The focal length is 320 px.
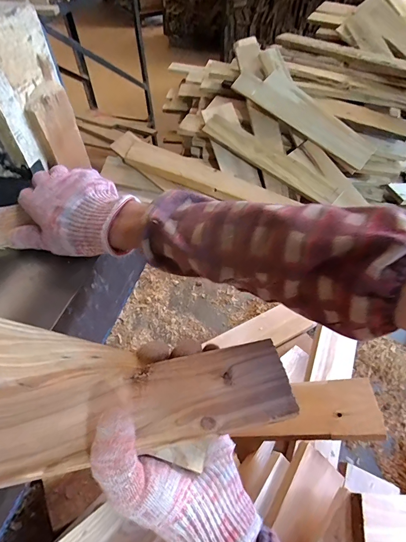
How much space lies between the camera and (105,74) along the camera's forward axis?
5.772ft

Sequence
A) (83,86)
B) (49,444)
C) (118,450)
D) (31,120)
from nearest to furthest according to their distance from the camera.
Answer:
(118,450)
(49,444)
(31,120)
(83,86)

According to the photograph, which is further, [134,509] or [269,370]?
[269,370]

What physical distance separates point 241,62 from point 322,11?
1.693 ft

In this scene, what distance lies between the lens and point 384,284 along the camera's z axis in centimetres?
19.6

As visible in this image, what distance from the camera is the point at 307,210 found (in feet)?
0.787

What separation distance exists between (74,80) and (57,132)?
1.716 metres

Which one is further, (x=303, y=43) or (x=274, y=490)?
(x=303, y=43)

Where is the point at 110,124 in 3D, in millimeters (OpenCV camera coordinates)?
(-535, -849, 1848)

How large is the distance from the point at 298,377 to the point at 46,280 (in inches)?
15.63

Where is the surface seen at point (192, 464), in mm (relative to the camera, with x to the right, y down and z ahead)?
(-8, 139, 228)

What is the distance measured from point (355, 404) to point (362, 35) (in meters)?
1.058

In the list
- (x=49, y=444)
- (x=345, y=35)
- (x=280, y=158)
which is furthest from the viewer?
(x=345, y=35)

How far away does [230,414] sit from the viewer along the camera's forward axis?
23.5cm

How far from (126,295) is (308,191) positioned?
1.416 ft

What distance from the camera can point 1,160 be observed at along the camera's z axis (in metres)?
0.454

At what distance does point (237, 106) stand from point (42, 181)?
611 mm

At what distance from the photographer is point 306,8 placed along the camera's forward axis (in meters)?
2.145

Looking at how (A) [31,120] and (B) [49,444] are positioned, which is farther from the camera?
(A) [31,120]

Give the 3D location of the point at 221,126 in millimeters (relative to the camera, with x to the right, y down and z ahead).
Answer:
(43, -332, 733)

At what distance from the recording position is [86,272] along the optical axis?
0.366m

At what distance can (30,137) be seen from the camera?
0.452 meters

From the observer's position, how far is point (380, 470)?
0.453 meters
